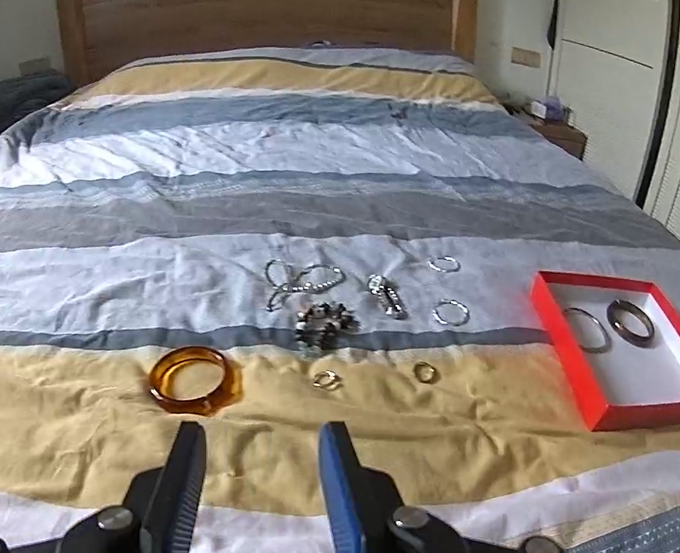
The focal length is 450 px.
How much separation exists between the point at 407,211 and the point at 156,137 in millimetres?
642

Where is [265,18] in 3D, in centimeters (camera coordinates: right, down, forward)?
(-26.9, -111.3, 167.2)

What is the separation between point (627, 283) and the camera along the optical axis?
50.9cm

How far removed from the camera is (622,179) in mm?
1611

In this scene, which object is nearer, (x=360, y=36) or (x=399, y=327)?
(x=399, y=327)

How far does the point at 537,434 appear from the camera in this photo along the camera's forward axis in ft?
1.151

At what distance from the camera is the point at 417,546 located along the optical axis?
0.231ft

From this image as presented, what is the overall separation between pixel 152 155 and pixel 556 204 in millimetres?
809

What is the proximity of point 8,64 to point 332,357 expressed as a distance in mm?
2222

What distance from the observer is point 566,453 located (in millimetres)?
333

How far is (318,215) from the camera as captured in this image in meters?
0.634

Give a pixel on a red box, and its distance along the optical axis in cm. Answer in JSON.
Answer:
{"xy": [633, 409], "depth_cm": 33.4}

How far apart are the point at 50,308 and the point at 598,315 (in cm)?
65.4

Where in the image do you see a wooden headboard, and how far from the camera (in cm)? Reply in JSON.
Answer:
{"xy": [261, 17], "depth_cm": 166.6}

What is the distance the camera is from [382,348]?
1.405 feet

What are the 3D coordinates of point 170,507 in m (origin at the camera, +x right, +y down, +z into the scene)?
(-0.032, 0.046, 0.075)

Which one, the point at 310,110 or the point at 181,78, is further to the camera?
the point at 181,78

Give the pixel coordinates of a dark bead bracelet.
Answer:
(326, 324)

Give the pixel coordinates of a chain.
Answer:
[302, 279]

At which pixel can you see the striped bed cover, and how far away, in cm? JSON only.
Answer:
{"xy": [269, 176], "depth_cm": 76.5}

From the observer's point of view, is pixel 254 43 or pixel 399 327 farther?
pixel 254 43

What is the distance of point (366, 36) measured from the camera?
1.773 meters

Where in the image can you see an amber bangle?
[192, 381]
